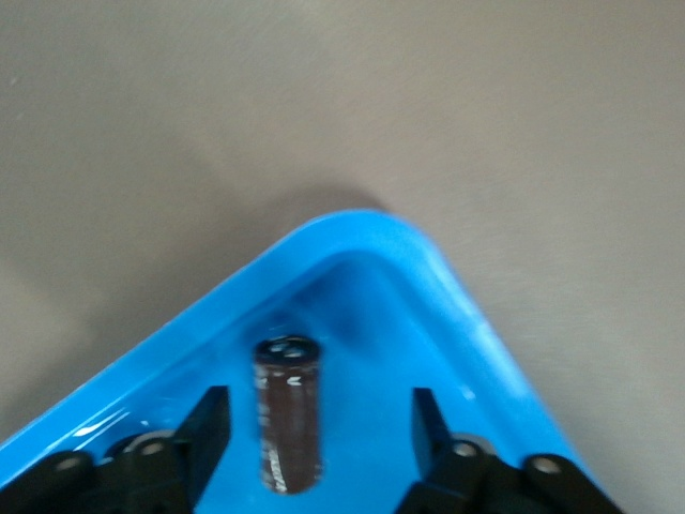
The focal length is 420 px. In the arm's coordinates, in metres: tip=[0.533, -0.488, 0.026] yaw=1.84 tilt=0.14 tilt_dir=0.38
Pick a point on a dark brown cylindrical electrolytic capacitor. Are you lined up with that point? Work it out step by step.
Dark brown cylindrical electrolytic capacitor: pixel (286, 361)
Going straight down, the gripper lands at: (320, 413)
Offset right in the image ≈ -0.012 m
Offset up in the image ≈ 0.024 m
Image right, in the arm's axes = (cos(yaw), sin(yaw)) = (cos(1.84), sin(1.84)) = (-0.266, 0.964)
Image up, in the arm's axes = (-sin(yaw), cos(yaw)) = (-0.964, -0.266)
Move = offset right · image right + offset up · image up = -0.012 · (-0.266, 0.964) + 0.024 · (-0.964, -0.266) = (-0.020, -0.018) m
Goal = tip + move = (0.533, -0.488) + (-0.020, -0.018) = (0.513, -0.506) m
Distance to move = √((-0.020)² + (-0.018)²) = 0.027 m
Lined up (within 0.02 m)? 0.027 ≥ 0.02, so no
